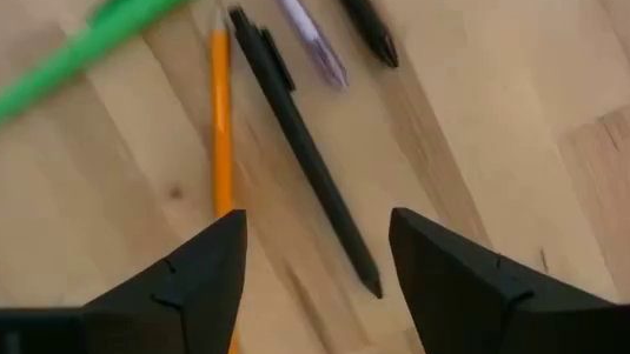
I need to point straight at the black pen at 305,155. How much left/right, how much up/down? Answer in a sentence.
The offset is 0.5 centimeters left and 0.1 centimeters up.
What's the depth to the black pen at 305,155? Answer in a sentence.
That's 16.6 centimeters.
